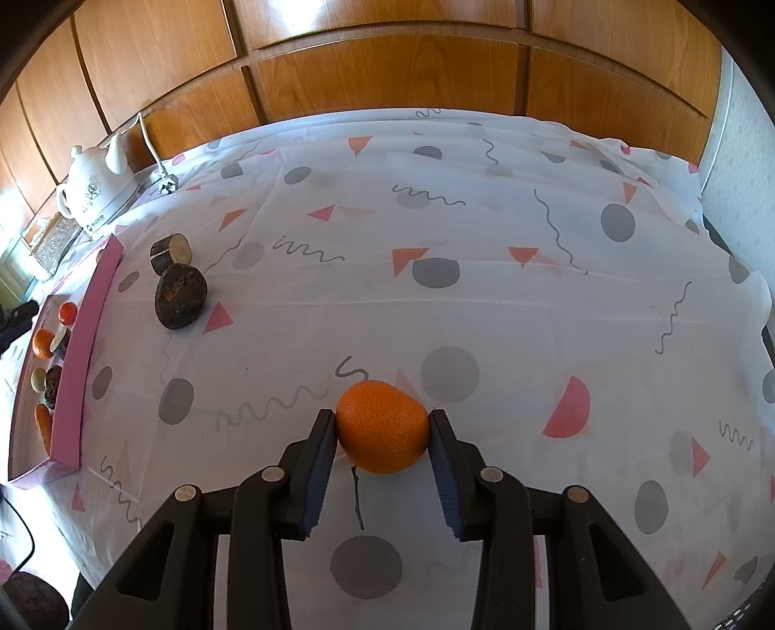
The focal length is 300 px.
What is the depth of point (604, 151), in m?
0.254
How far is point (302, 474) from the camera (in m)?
0.077
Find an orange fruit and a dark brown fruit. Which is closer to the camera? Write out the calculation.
Orange fruit: at (383, 427), depth ≈ 10.6 cm
Dark brown fruit: at (181, 290), depth ≈ 17.7 cm
Compare the depths: 10.6 < 17.7
Answer: orange fruit
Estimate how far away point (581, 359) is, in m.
0.143
